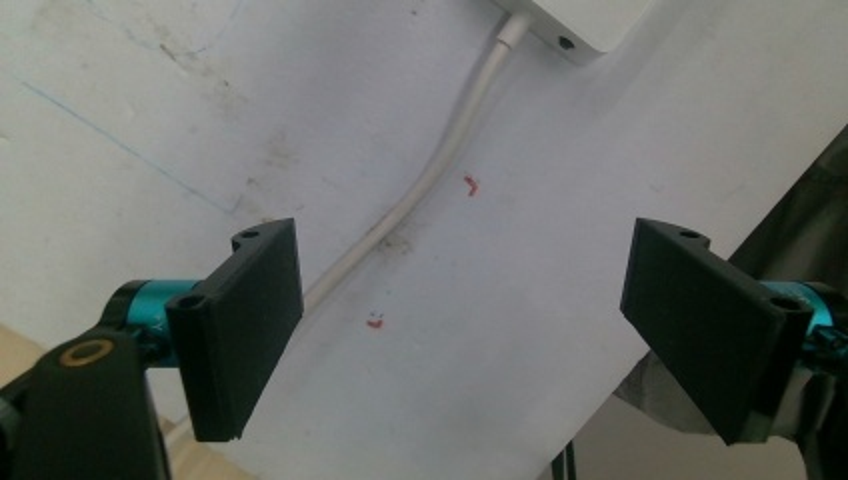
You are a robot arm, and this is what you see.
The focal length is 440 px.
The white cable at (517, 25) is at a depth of 20.7 cm.
